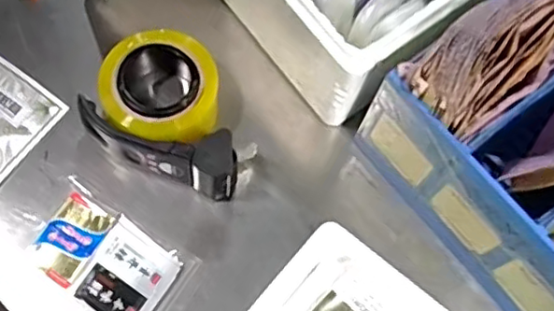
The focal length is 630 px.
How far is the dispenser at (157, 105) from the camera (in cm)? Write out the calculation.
Edges: (168, 29), (168, 178)
True span ≈ 13.9 cm
Apparent span = 178 - 29 = 149 px
Distance from the camera = focal length * true span / apparent span = 630 * 13.9 / 149 = 58.8 cm
